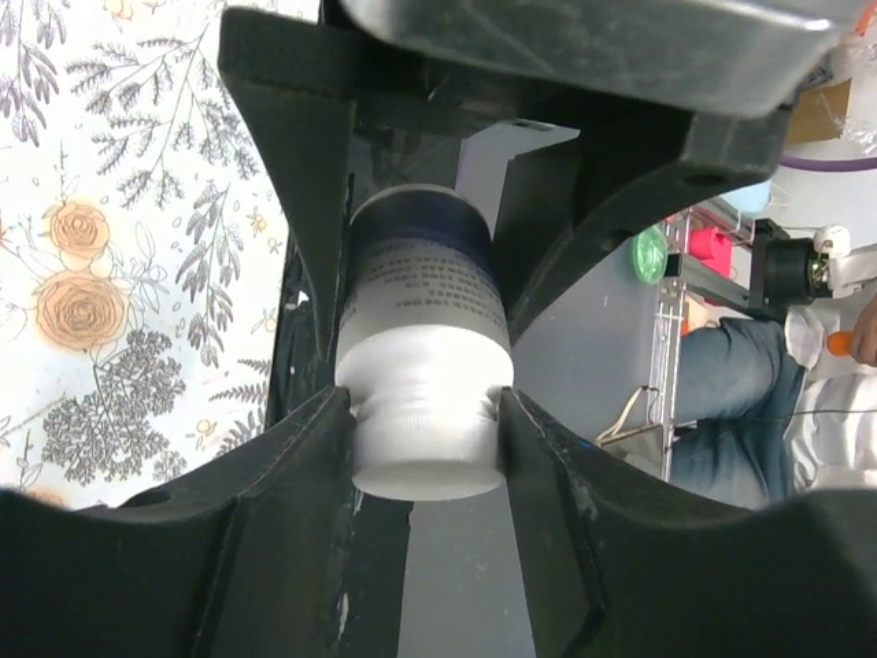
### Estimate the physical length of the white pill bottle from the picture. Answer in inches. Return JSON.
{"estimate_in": 3.7}

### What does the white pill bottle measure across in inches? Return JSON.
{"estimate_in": 1.8}

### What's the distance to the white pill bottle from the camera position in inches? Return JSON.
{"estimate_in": 5.2}

